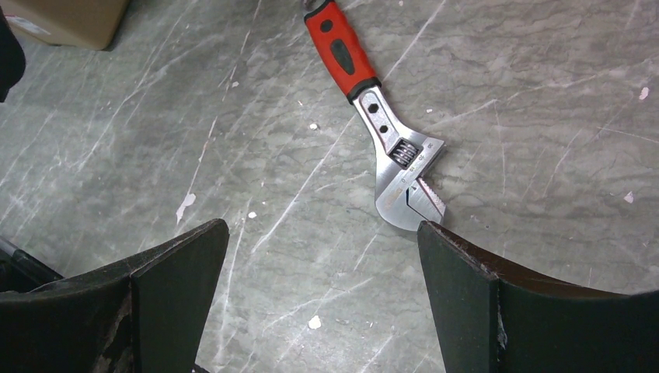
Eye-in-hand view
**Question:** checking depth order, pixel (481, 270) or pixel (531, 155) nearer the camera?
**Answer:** Pixel (481, 270).

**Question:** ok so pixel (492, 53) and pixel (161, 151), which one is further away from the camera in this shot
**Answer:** Pixel (161, 151).

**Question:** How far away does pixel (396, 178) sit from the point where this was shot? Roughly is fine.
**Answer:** 24 cm.

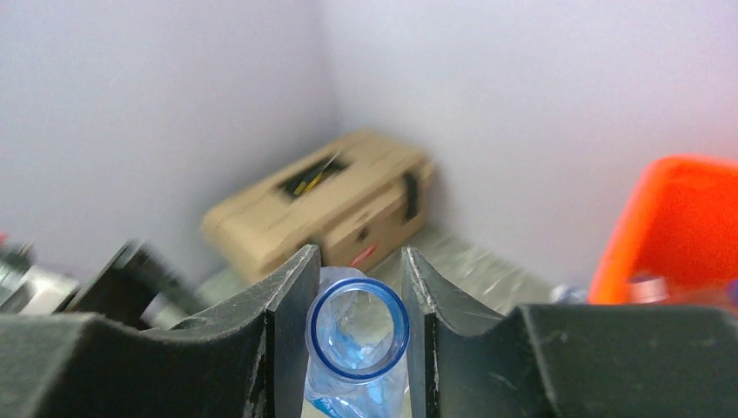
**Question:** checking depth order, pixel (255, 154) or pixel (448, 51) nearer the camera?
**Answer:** Pixel (448, 51).

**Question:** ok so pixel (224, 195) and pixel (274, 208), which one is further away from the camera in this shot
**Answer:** Pixel (224, 195).

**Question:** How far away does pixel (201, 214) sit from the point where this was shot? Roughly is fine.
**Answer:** 82 cm.

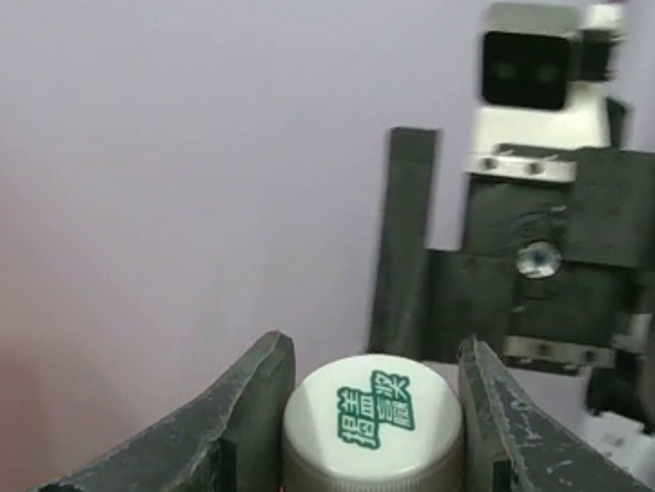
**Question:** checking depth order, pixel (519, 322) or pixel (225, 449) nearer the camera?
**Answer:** Pixel (225, 449).

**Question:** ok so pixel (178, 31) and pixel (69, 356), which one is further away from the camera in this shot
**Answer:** Pixel (69, 356).

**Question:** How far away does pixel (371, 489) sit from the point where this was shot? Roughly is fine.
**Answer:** 12 cm.

